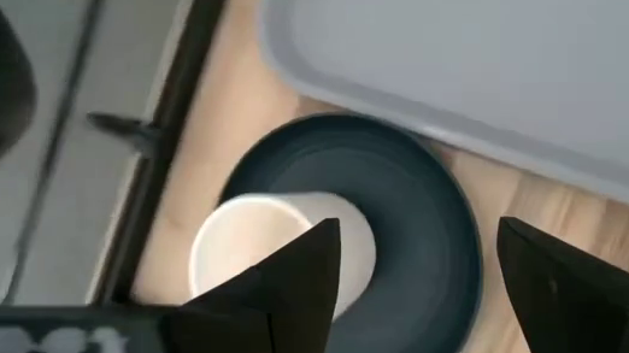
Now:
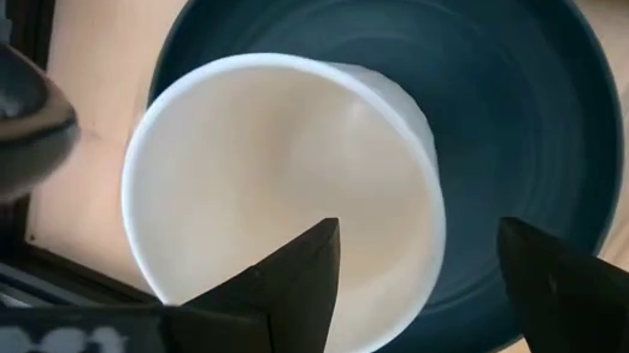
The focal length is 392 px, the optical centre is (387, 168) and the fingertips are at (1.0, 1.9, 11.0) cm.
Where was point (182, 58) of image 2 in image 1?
[239, 182]
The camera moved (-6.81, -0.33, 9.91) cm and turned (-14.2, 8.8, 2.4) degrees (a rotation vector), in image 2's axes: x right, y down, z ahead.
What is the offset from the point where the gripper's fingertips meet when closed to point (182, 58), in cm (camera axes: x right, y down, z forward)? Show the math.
Same point in image 1: (239, 182)
Lens distortion: small, but the parallax is too slight for a reliable depth
Estimated depth ≈ 16.9 cm
Right of the camera = (x − centre x) × depth ÷ focal length = (182 − 387) × 16.9 ÷ 392 = -8.8 cm
Down from the camera = (y − centre y) × depth ÷ focal length = (58 − 168) × 16.9 ÷ 392 = -4.7 cm
Offset = (right, down, depth) − fingertips = (-8.8, -4.7, 16.9) − (1.0, 1.9, 11.0) = (-9.8, -6.6, 5.9) cm
Between the fingers? no
